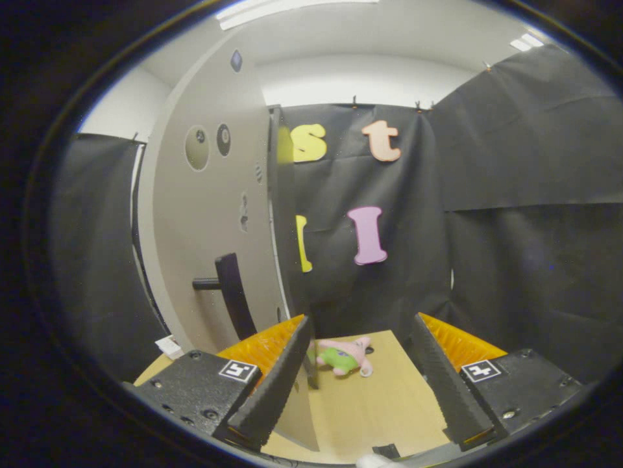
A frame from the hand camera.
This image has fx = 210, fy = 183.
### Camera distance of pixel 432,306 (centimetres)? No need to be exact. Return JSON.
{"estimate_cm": 94}

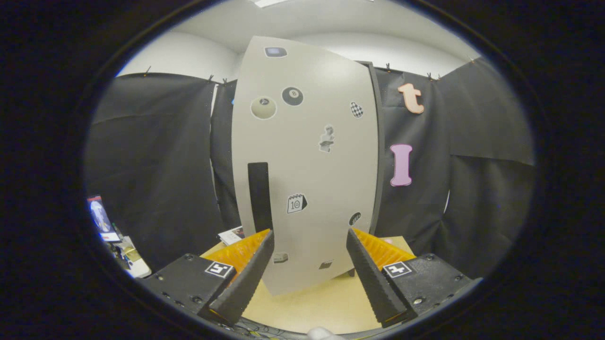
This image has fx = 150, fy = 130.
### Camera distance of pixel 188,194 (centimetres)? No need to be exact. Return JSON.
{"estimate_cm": 79}

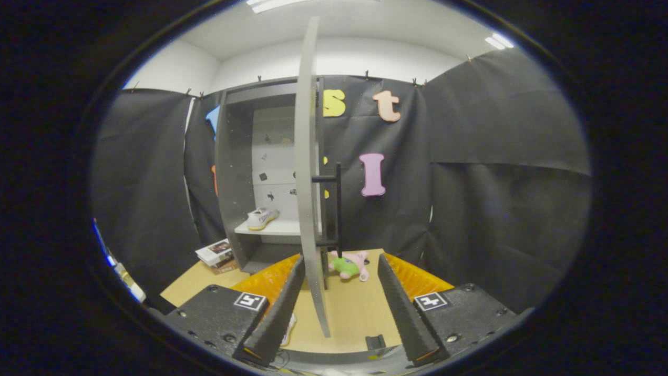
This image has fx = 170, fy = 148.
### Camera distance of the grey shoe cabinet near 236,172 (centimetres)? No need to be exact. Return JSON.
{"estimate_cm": 63}

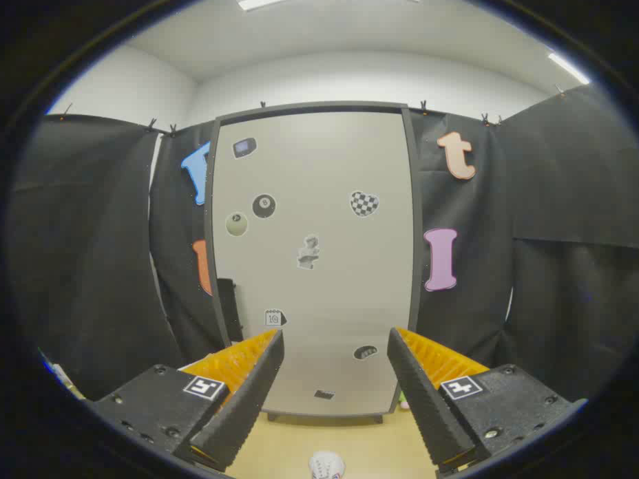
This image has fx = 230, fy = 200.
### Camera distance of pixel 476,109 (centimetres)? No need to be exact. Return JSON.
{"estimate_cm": 86}

